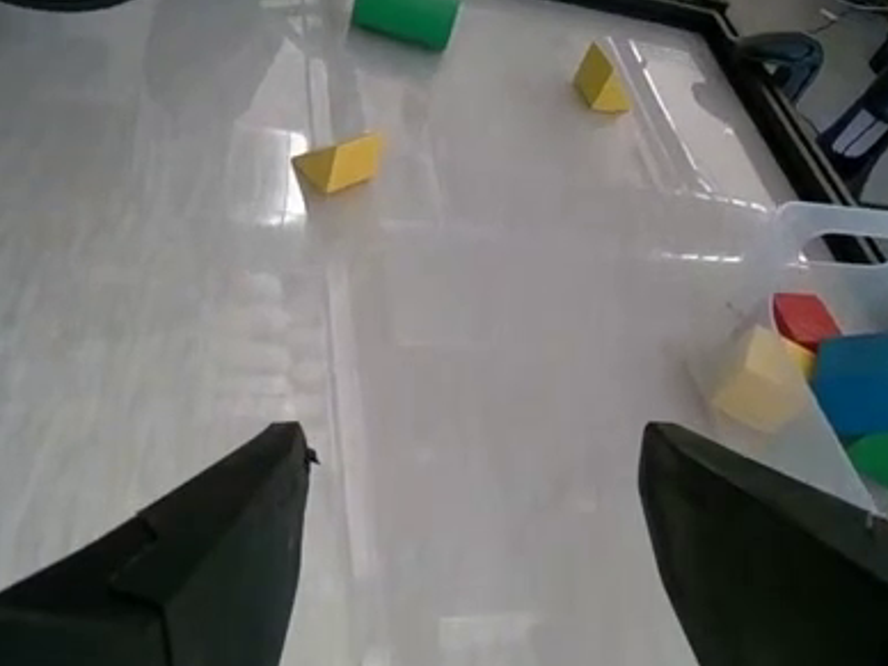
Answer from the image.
If the green cylinder near (403,10) were nudged slightly to the left in the image, would the gap between it and the large yellow cube near (758,397) in the photo shrink?
no

Suppose the image is mirrored top-to-bottom; is the large yellow cube near (758,397) then positioned lower in it than the green cylinder near (403,10)?
no

Which way would a fan aimed from the large yellow cube near (758,397) at the green cylinder near (403,10) push the air, right or left as seen by the camera?
left

